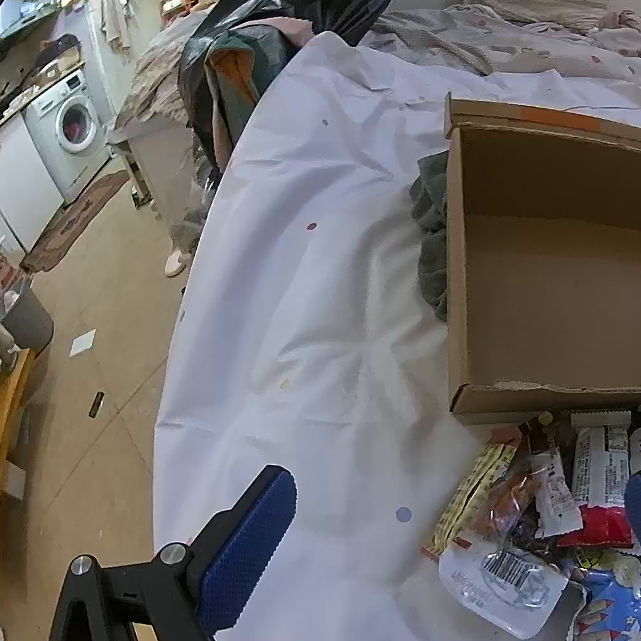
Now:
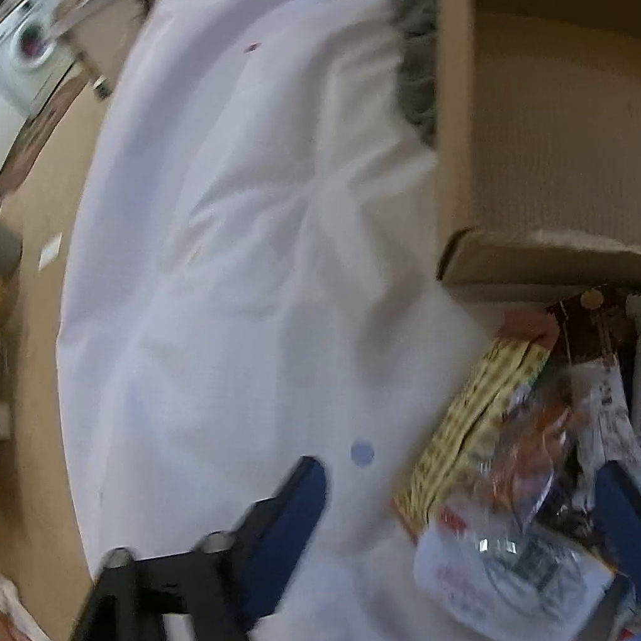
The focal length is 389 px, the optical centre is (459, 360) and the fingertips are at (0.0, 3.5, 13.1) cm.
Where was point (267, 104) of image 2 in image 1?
[328, 280]
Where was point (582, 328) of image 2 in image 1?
[538, 435]
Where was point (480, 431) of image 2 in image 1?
[477, 493]
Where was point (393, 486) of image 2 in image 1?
[423, 537]
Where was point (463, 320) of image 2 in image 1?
[466, 436]
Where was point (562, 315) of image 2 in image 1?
[527, 429]
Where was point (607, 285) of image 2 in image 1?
[556, 408]
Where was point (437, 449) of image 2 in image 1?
[451, 509]
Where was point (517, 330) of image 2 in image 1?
[499, 440]
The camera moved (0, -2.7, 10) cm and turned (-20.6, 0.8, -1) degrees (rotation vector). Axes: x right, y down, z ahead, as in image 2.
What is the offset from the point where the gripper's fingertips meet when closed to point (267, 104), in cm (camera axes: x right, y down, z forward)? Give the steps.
Same point in image 1: (328, 280)
Lens distortion: too large to triangulate
Estimated depth ≈ 17.4 cm
Right of the camera ≈ -11.5 cm
Down from the camera ≈ -15.3 cm
Offset = (right, down, depth) − fingertips = (-11.5, -15.3, 17.4) − (0.0, 3.5, 13.1) = (-11.5, -18.8, 4.3) cm
Between the fingers? no
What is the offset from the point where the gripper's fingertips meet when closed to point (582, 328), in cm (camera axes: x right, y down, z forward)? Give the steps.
Same point in image 1: (538, 435)
Lens distortion: small
With the camera's turn undone = (538, 435) rotated by (20.6, -0.8, 1) degrees = (532, 295)
Disparity in x = 532 − 582 = -50 px
Pixels from centre = 532 − 459 = 73 px
Depth = (focal length × move right − pixels from centre × move ahead) / disparity = (389 × 0 − 73 × 10) / (-50) = (0 − 730) / (-50) = -730 / (-50) = 14.6 cm
Right of the camera ≈ 4.8 cm
Down from the camera ≈ -1.2 cm
Offset = (right, down, depth) − fingertips = (4.8, -1.2, 14.6) − (0.0, 3.5, 13.1) = (4.8, -4.7, 1.5) cm
Between the fingers? no
